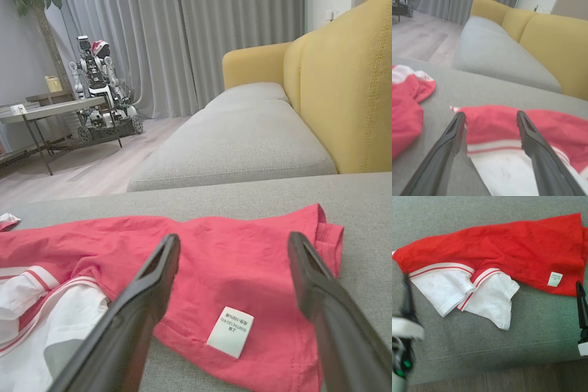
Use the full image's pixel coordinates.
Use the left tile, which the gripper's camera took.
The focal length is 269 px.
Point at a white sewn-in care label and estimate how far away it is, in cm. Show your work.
Location: (230, 331)
Edges: (222, 351), (240, 310)
Apparent size = √((240 - 222)² + (351 - 310)²) = 45 px
Real size ≈ 3.1 cm
Depth = focal length × real size / apparent size = 269 × 3.1 / 45 = 18.5 cm
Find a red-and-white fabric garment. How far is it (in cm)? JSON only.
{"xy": [228, 256], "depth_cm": 24.7}
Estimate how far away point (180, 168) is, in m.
0.69
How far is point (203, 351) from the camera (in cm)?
19.3
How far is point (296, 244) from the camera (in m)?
0.10
